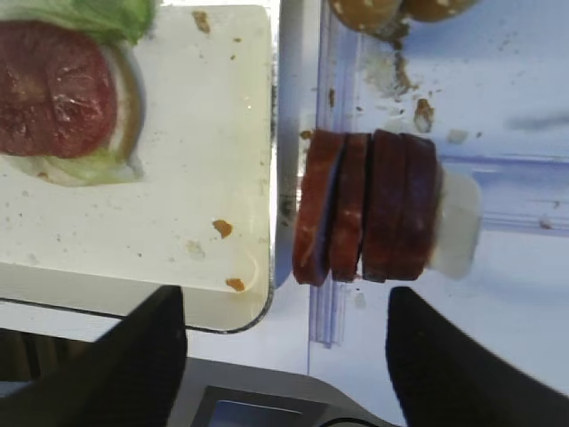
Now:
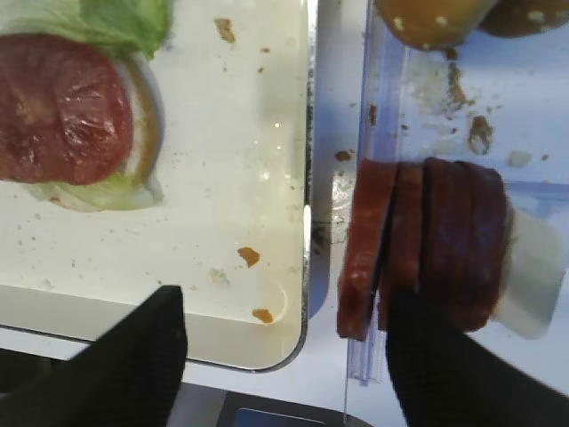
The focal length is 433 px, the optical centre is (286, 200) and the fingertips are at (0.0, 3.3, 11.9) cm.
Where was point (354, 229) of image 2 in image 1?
[307, 182]
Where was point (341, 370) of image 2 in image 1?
[303, 333]
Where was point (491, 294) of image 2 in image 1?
[424, 241]
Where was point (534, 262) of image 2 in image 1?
[457, 211]
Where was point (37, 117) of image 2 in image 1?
[30, 95]
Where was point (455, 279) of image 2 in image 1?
[393, 228]
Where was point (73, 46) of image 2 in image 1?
[64, 33]
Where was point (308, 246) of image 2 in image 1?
[274, 216]
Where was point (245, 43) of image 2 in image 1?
[219, 33]
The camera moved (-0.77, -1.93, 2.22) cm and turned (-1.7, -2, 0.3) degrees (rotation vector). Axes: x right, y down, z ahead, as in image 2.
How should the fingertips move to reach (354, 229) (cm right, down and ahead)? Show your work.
In image 1: (307, 182)
Lens distortion: small
Corrected for the turn = (307, 182) rotated by (1.7, 2, -0.3) degrees = (322, 169)
Parallax in y = 169 - 229 = -60 px
Pixels from centre = 169 - 200 = -31 px
Depth = (focal length × move down - pixels from centre × move ahead) / parallax = (433 × (-1.93) - (-31) × 2.22) / (-60) = (-835.69 - (-68.82)) / (-60) = -766.87 / (-60) = 12.8 cm
Right of the camera = (x - centre x) × depth / focal length = (354 - 286) × 12.8 / 433 = 2.0 cm
Down from the camera = (y - centre y) × depth / focal length = (229 - 200) × 12.8 / 433 = 0.9 cm
Offset = (right, down, depth) - fingertips = (2.0, 0.9, 12.8) - (0.0, 3.3, 11.9) = (2.0, -2.4, 0.9) cm
Between the fingers? no
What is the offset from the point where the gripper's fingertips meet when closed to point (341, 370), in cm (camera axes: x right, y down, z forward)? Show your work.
In image 1: (303, 333)
Lens distortion: small
Corrected for the turn = (303, 333) rotated by (1.7, 2, -0.3) degrees = (319, 319)
Parallax in y = 319 - 370 = -51 px
Pixels from centre = 319 - 200 = 119 px
Depth = (focal length × move down - pixels from centre × move ahead) / parallax = (433 × (-1.93) - 119 × 2.22) / (-51) = (-835.69 - 264.18) / (-51) = -1099.87 / (-51) = 21.6 cm
Right of the camera = (x - centre x) × depth / focal length = (341 - 286) × 21.6 / 433 = 2.7 cm
Down from the camera = (y - centre y) × depth / focal length = (370 - 200) × 21.6 / 433 = 8.5 cm
Offset = (right, down, depth) - fingertips = (2.7, 8.5, 21.6) - (0.0, 3.3, 11.9) = (2.7, 5.2, 9.7) cm
Between the fingers? no
